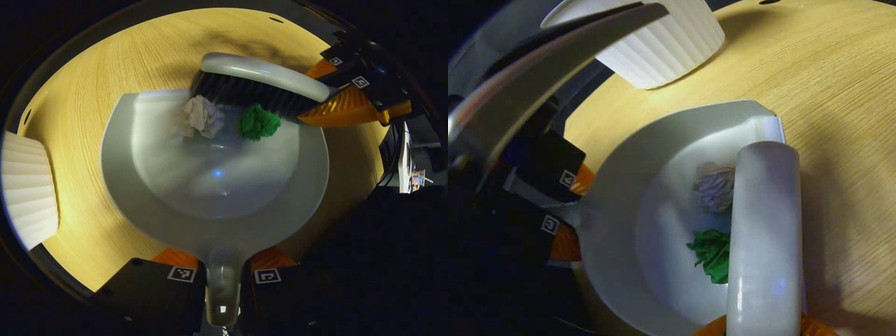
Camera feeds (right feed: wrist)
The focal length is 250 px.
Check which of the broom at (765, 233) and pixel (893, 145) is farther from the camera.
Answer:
Pixel (893, 145).
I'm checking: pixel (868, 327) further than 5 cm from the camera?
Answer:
Yep.
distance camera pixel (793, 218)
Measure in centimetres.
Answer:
10.0 cm.
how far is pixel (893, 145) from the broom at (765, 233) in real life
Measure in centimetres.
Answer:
15.0 cm.
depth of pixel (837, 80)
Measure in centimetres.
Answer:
20.2 cm.
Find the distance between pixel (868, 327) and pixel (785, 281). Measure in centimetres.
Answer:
10.0 cm.
